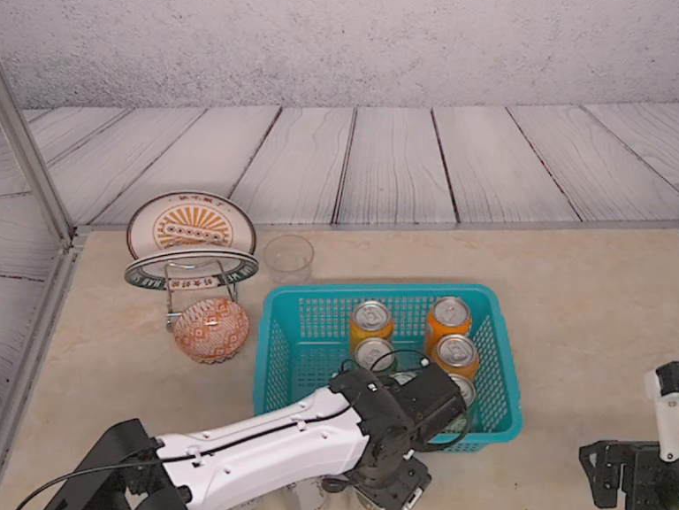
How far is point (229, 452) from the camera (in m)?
0.503
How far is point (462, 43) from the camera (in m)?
0.994
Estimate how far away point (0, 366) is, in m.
1.064
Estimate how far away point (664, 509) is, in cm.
62.1
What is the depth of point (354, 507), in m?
0.896
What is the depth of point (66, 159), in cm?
115.8
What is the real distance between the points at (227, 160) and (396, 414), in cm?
69.3
